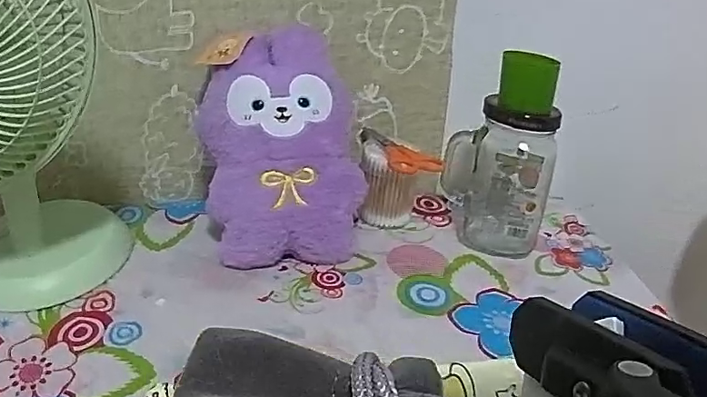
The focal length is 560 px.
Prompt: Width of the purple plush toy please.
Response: The real-world width of the purple plush toy is close to 11.8 cm.

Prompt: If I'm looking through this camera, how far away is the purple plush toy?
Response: The estimated depth of the purple plush toy from the camera is 45.5 cm.

